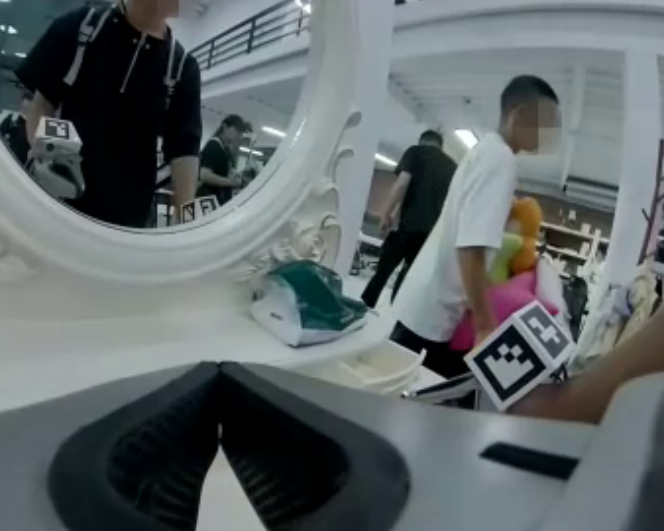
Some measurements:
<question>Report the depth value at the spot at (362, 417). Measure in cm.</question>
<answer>approx. 8.0 centimetres</answer>
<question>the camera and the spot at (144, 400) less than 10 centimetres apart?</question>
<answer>yes</answer>
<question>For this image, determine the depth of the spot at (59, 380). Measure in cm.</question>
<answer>approx. 16.6 centimetres</answer>
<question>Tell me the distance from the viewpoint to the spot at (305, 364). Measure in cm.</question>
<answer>approx. 34.8 centimetres</answer>
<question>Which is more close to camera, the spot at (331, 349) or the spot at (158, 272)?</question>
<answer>the spot at (158, 272)</answer>
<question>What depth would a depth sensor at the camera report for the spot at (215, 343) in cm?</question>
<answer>approx. 30.7 centimetres</answer>
